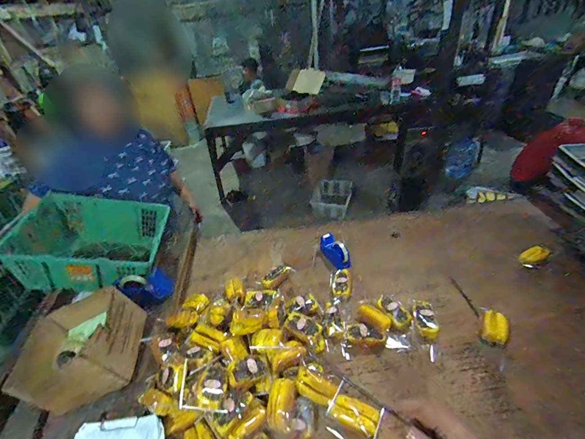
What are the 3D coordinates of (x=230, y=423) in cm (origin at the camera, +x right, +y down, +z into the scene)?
(-15.6, 51.6, 75.5)

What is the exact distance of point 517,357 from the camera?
873 mm

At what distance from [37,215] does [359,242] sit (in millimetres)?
1335

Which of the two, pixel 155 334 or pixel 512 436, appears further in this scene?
pixel 155 334

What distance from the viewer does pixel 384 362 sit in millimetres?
918

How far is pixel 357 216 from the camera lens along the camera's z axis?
134.6 cm

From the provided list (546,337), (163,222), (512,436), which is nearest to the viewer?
(512,436)

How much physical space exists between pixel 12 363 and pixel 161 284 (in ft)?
1.535

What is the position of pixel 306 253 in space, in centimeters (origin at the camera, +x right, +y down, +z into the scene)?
(6.0, 14.9, 131.2)

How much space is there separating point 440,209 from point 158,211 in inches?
47.12

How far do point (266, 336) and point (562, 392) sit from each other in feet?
2.693

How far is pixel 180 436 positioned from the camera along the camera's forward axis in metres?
0.749

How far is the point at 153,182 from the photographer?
150.9cm

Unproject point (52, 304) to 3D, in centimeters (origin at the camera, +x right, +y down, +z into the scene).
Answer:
(-87.8, 31.2, 109.4)

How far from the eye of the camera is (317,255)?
4.263 feet

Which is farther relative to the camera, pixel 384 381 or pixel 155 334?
pixel 155 334

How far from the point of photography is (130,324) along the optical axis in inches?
37.30

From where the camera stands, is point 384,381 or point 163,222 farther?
point 163,222

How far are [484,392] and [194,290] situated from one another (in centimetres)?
99.0

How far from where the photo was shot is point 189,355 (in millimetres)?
866

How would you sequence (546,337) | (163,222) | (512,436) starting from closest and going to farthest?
(512,436) < (546,337) < (163,222)

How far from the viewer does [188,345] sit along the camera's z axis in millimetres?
963

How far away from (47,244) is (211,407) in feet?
3.098
